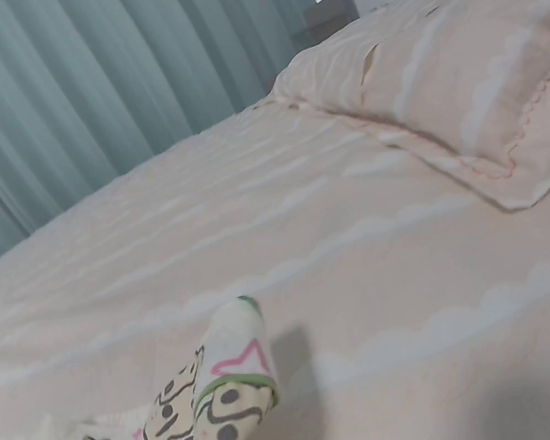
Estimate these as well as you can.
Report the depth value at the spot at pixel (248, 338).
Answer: 8.4 cm
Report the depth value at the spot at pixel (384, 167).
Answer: 23.9 cm
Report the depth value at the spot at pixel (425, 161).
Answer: 22.6 cm
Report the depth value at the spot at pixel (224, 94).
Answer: 121.9 cm
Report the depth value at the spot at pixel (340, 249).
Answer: 17.2 cm
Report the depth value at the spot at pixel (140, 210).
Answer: 41.9 cm
